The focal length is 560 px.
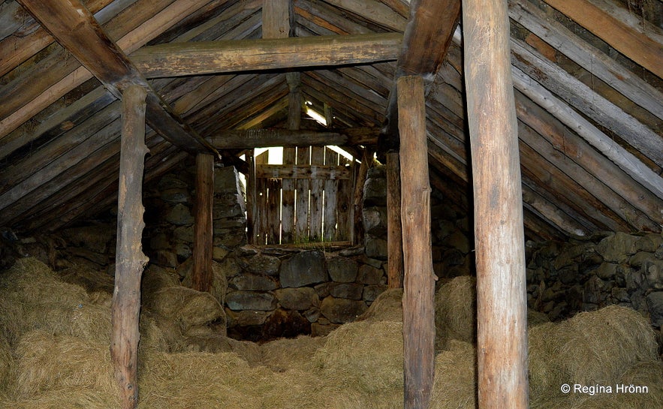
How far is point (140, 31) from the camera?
13.1 feet

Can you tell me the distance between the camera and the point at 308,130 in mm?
6906

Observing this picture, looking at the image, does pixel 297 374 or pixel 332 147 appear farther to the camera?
pixel 332 147

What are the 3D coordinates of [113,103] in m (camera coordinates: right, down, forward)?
(-1.84, -0.86, 4.72)

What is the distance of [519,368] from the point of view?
223 centimetres

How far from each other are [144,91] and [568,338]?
12.0 feet

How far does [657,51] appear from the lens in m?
2.99

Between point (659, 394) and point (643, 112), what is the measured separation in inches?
68.2

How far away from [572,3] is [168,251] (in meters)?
6.02

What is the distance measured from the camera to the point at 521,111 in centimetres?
416

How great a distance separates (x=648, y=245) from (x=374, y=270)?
13.7 ft

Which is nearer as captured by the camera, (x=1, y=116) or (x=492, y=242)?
(x=492, y=242)

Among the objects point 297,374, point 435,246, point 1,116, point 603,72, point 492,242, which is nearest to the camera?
point 492,242

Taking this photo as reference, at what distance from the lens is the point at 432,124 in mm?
5594

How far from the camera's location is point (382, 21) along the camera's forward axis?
432 centimetres

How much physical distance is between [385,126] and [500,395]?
154 inches

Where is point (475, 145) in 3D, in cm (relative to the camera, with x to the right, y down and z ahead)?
(62, -26, 241)

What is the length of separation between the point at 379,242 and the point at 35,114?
491 centimetres

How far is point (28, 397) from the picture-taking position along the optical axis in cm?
364

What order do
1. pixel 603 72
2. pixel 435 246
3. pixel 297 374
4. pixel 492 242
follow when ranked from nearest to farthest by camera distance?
1. pixel 492 242
2. pixel 603 72
3. pixel 297 374
4. pixel 435 246

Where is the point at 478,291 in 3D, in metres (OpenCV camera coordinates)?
(0.63, 0.37, 2.38)

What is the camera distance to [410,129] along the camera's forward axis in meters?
4.21

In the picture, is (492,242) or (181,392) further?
(181,392)
